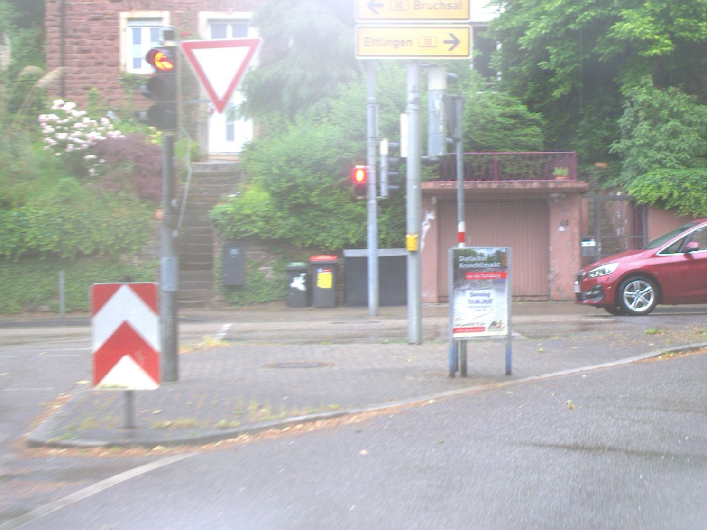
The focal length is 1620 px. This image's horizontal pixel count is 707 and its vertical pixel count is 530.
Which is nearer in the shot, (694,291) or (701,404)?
(701,404)

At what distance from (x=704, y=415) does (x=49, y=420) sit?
503 cm

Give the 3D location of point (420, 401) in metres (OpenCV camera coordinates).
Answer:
(0.56, 1.14, 13.58)

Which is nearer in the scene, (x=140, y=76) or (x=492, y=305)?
(x=492, y=305)

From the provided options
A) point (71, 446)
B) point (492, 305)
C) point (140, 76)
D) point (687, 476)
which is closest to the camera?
point (687, 476)

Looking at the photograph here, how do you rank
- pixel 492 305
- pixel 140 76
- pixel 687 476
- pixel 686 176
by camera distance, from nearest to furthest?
pixel 687 476 < pixel 492 305 < pixel 686 176 < pixel 140 76

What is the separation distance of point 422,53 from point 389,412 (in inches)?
301

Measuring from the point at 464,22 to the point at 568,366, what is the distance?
5.01m

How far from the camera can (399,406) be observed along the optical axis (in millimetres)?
13206

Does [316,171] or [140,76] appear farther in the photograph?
[140,76]

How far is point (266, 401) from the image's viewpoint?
41.9 feet

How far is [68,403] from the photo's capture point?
13.9 m

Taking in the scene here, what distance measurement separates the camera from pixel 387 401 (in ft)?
44.0

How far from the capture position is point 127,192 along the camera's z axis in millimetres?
34001

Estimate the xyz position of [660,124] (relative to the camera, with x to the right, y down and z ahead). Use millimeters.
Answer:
(6393, -2912, 33795)

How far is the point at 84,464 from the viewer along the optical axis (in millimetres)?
11431

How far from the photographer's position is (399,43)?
1958 centimetres

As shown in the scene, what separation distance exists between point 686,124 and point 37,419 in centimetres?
2428

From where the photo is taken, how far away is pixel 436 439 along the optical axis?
11325 mm

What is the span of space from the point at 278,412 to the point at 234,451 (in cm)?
86

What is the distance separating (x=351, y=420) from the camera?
12.0 meters

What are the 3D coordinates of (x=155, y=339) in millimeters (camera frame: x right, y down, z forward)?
(-1407, 527, 11566)

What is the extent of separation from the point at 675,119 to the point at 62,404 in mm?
22984
